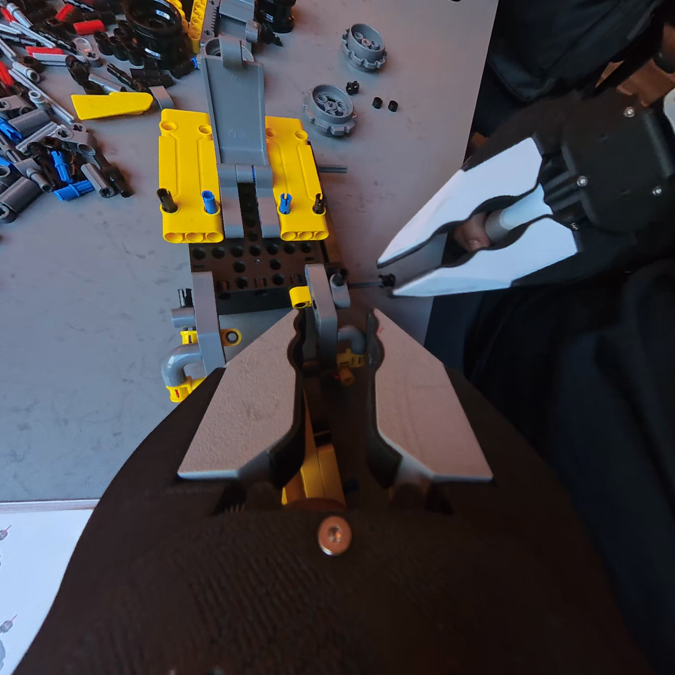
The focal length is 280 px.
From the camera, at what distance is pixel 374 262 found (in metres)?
0.186

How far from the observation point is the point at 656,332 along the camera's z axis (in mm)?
176

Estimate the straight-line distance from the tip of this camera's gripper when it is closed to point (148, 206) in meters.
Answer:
0.117

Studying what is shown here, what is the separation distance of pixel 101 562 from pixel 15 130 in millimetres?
205

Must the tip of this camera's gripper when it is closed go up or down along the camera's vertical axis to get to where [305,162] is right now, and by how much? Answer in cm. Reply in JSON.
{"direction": "up", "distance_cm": 7.5}

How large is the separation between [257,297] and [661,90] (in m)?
3.142

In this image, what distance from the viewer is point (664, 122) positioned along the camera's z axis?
0.144 meters

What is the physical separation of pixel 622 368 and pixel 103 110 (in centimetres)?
34.3

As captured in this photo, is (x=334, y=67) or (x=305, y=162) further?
(x=334, y=67)

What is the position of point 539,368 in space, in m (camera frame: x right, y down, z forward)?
(0.160, 0.025, 0.224)

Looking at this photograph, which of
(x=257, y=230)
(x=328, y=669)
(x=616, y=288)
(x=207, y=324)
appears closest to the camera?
(x=328, y=669)

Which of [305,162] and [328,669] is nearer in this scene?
[328,669]

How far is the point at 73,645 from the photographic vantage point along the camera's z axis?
3.9cm

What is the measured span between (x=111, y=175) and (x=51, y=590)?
0.181 metres

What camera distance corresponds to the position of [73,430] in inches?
4.64

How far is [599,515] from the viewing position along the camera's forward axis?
0.171 m

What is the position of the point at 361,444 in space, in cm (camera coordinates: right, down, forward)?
(1.3, 5.7, 15.1)

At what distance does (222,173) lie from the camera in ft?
0.409

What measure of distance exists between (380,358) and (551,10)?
923 mm

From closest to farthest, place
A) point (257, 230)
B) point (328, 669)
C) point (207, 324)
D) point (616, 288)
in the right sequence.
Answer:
point (328, 669) < point (207, 324) < point (257, 230) < point (616, 288)

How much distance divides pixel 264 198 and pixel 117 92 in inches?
4.63

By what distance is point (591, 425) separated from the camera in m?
0.184

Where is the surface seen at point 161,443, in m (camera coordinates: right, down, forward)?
(-0.043, 0.026, 0.069)

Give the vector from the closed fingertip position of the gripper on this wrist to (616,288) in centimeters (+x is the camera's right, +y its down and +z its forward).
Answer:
(21.0, -2.2, 6.1)

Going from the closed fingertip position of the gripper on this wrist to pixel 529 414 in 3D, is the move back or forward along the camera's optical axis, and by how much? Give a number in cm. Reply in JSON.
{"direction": "forward", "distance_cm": 6.6}

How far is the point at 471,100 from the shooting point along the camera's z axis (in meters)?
0.273
